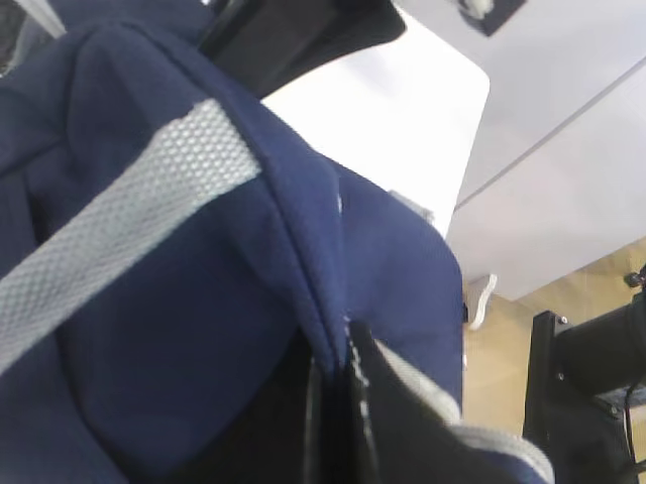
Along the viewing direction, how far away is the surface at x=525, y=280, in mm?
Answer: 1708
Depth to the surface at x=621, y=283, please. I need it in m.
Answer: 2.231
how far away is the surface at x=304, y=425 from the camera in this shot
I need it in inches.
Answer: 2.9
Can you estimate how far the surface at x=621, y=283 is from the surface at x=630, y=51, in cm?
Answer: 160.9
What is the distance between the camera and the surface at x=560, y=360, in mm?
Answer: 547
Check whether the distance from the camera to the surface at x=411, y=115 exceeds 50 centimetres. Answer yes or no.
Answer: yes
